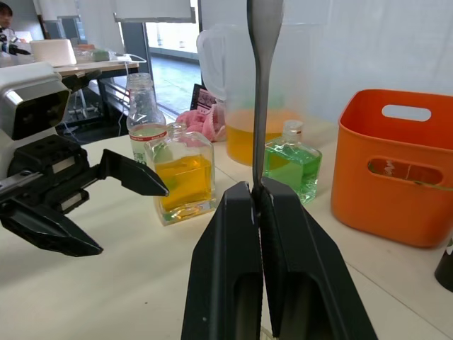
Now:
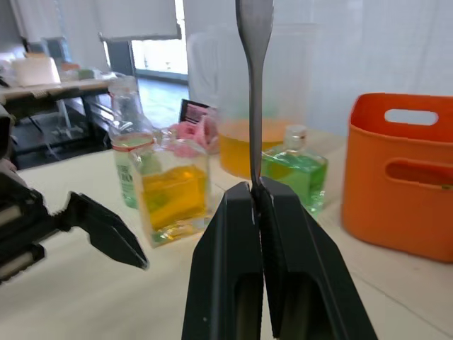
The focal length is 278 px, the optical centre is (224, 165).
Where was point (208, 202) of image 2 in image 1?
[213, 188]
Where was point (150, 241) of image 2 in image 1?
[162, 220]
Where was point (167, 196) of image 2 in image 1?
[177, 182]
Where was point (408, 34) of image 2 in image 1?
[416, 27]
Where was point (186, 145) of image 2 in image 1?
[195, 138]
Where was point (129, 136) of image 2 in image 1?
[144, 126]
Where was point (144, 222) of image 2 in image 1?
[157, 204]
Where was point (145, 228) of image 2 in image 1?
[158, 209]
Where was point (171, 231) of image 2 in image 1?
[180, 212]
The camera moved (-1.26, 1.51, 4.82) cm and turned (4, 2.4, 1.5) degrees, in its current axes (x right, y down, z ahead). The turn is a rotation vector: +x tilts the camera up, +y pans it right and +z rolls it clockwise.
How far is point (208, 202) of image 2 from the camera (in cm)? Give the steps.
Match in image 1: (213, 188)
Lens distortion: small
With the camera's turn undone = (213, 188) rotated by (-4, -2.4, -1.5) degrees = (202, 208)
Parallax in x = 202 - 208 = -6 px, too small to triangulate
Depth ≈ 37.9 cm
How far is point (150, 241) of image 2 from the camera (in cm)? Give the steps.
Match in image 1: (162, 220)
Lens distortion: small
With the camera's turn undone = (162, 220) rotated by (-4, -2.4, -1.5) degrees = (150, 243)
Parallax in y = 243 - 241 = 2 px, too small to triangulate
Depth ≈ 35.8 cm
